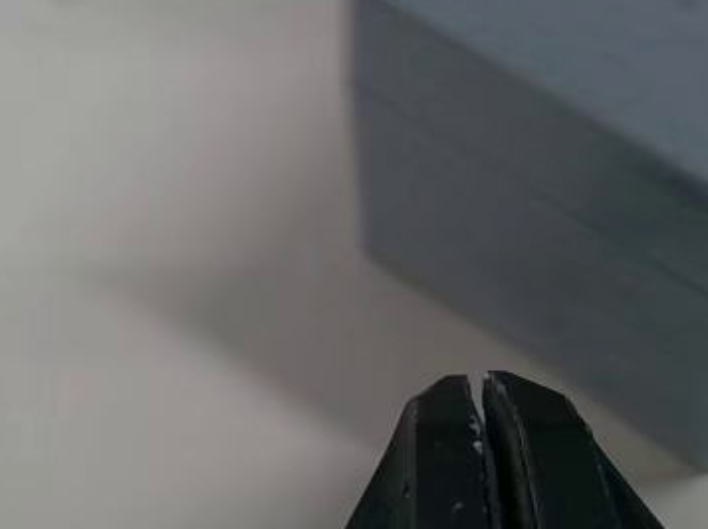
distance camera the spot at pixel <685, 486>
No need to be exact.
around 11 centimeters
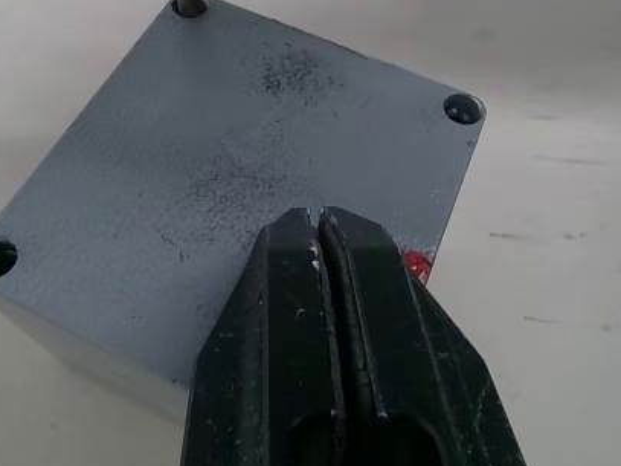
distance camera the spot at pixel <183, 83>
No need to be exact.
around 12 centimeters
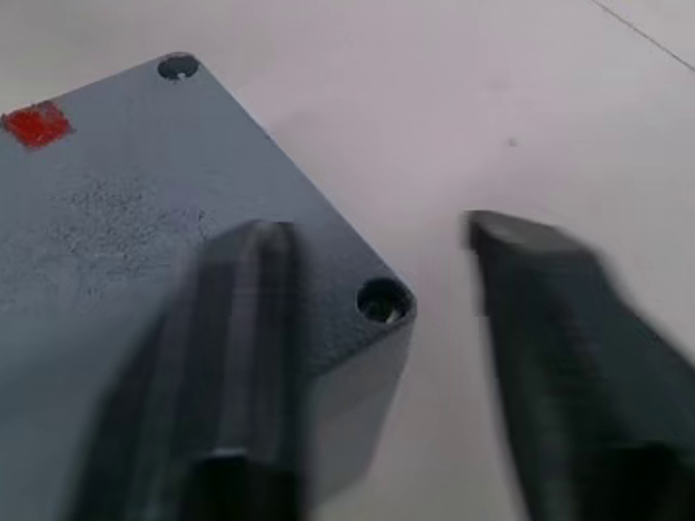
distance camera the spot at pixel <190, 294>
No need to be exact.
around 9 centimeters
